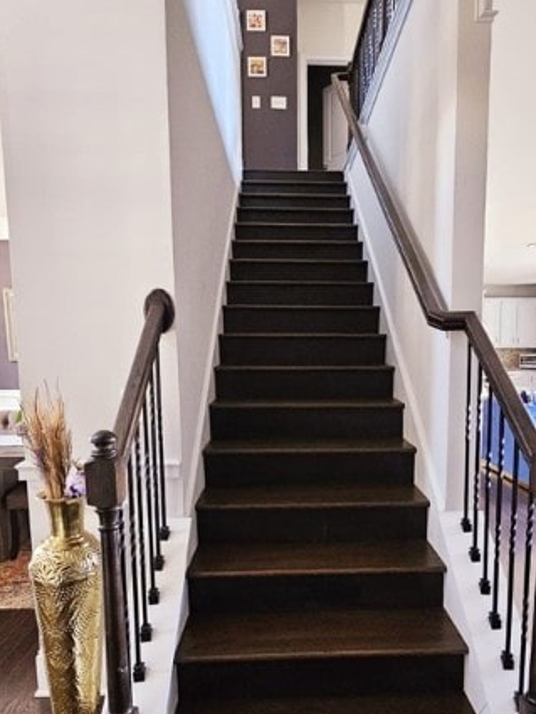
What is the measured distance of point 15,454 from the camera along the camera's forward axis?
12.4ft

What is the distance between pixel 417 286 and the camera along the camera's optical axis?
222cm

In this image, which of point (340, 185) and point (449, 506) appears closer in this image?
point (449, 506)

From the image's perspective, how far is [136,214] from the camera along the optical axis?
7.02 ft

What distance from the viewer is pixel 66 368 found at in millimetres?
2185

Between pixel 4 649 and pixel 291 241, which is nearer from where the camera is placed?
pixel 4 649

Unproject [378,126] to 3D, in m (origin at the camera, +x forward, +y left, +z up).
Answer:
(3.88, -0.76, 1.50)

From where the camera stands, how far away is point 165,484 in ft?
6.79

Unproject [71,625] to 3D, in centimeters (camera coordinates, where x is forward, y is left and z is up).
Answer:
(192, 67, -93)

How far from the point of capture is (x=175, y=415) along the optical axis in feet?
6.92

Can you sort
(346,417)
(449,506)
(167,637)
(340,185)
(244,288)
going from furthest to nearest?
1. (340,185)
2. (244,288)
3. (346,417)
4. (449,506)
5. (167,637)

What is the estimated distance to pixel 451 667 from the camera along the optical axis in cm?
172

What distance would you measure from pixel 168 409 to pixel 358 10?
7333 mm

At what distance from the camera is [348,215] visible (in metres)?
4.45

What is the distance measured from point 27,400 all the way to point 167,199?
0.89 meters

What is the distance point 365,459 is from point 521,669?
1.07m

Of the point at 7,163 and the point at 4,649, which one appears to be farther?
the point at 4,649

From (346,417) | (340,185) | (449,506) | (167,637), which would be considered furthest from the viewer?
(340,185)

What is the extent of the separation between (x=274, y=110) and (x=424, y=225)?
5.10 meters

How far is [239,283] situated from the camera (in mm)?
3466

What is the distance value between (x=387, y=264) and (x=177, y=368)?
158cm

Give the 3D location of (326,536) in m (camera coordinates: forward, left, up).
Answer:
(2.17, -0.24, -0.72)

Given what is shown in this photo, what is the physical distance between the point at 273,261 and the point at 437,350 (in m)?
1.72
